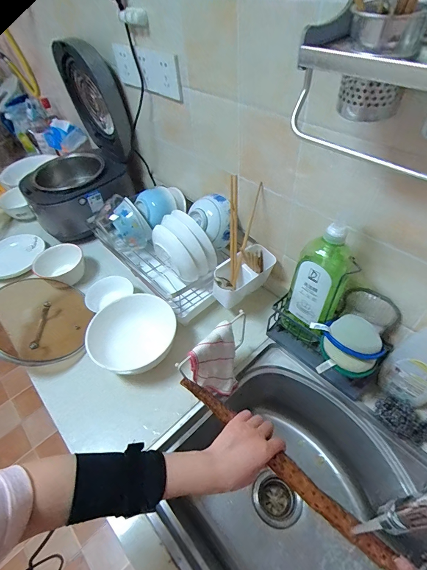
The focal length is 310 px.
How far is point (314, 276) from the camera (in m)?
0.55
